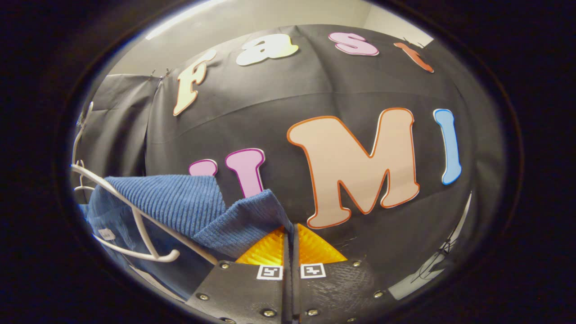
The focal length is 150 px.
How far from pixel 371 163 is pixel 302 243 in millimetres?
287

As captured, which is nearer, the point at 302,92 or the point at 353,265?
the point at 353,265

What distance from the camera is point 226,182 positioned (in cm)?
37.7

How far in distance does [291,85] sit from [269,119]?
0.132m

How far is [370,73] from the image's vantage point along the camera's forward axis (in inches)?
12.14

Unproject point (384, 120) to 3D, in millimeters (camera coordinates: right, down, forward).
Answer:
(244, -131, 295)

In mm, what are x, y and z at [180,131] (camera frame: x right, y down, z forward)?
(-415, -147, 415)

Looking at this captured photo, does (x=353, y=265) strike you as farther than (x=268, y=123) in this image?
No

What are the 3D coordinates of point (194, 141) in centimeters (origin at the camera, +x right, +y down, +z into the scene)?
(-32.1, -9.2, 39.9)

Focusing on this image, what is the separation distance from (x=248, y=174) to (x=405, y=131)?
0.440m

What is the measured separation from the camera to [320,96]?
1.073ft

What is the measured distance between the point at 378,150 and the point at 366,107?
0.134m

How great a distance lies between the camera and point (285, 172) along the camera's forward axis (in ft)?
1.123

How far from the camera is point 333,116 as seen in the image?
0.967 ft

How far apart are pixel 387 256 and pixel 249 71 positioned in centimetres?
85.0

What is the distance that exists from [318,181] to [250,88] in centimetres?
36.1

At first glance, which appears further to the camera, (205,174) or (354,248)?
(205,174)

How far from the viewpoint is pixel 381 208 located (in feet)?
1.021

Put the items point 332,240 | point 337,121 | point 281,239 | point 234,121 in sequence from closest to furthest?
point 281,239, point 337,121, point 332,240, point 234,121

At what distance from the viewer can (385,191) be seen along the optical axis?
1.005 ft

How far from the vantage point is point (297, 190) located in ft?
1.108

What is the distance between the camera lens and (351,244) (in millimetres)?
320

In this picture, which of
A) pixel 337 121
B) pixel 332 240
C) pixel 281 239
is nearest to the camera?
pixel 281 239
